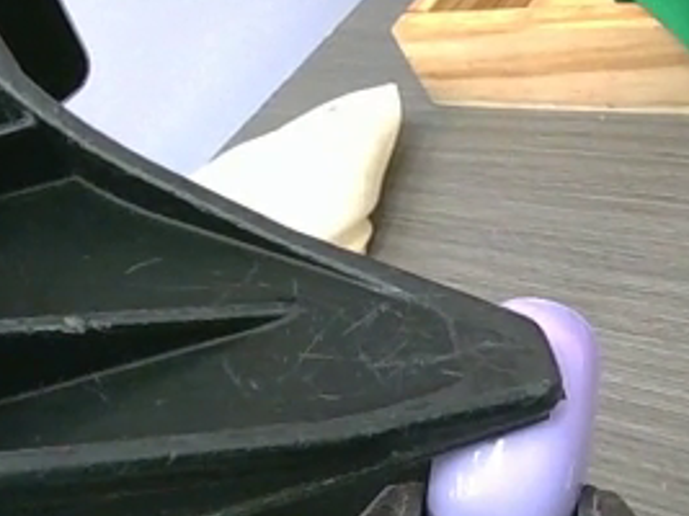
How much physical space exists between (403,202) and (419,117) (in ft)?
0.248

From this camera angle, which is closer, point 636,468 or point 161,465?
point 161,465

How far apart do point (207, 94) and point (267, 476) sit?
66.0 centimetres

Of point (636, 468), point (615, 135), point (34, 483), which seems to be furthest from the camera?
point (615, 135)

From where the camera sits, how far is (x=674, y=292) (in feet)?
1.272

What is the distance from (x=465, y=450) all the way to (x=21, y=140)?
77 mm

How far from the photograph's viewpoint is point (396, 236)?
0.518 m

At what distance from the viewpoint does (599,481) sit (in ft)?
1.122

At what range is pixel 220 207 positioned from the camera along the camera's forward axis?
0.477ft

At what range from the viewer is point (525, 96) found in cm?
53.4

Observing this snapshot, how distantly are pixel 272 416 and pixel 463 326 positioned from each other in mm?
27

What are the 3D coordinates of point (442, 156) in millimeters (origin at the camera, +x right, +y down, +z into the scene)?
(53, -53, 548)

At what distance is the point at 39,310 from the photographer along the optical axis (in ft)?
0.468

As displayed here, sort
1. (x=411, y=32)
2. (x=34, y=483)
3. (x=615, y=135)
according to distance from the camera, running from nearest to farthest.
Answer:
(x=34, y=483) → (x=615, y=135) → (x=411, y=32)

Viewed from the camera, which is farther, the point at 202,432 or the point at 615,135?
the point at 615,135

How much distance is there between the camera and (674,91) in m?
0.460

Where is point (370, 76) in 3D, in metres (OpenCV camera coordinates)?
(0.019, -0.113, 0.665)

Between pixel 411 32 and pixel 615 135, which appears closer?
pixel 615 135

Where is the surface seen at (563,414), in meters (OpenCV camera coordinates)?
(0.029, 0.020, 0.129)

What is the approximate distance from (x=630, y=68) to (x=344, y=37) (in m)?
0.298

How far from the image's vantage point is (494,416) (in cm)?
12.4

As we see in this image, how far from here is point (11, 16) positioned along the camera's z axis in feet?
0.750

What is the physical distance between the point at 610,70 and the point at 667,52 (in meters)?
0.037
